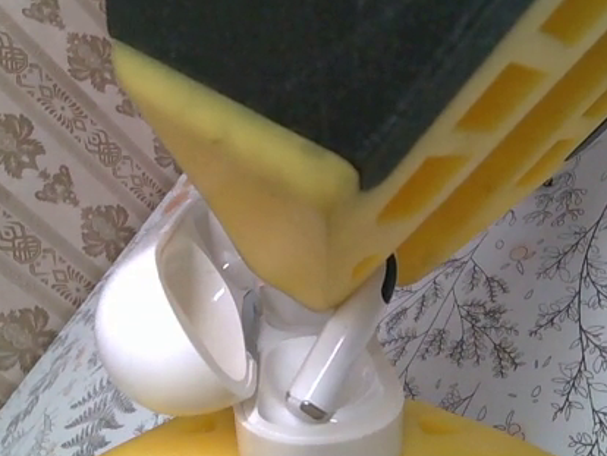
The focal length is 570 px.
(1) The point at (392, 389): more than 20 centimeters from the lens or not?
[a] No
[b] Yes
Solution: [a] No
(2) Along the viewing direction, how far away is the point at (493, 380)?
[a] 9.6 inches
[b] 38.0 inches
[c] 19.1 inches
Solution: [a] 9.6 inches
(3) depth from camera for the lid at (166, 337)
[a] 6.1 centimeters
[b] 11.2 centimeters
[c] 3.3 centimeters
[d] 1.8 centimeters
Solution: [a] 6.1 centimeters
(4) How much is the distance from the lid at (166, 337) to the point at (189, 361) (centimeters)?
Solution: 0.4 centimeters
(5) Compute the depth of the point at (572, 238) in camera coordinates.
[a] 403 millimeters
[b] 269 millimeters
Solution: [b] 269 millimeters
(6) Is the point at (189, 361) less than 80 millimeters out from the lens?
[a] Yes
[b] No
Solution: [a] Yes
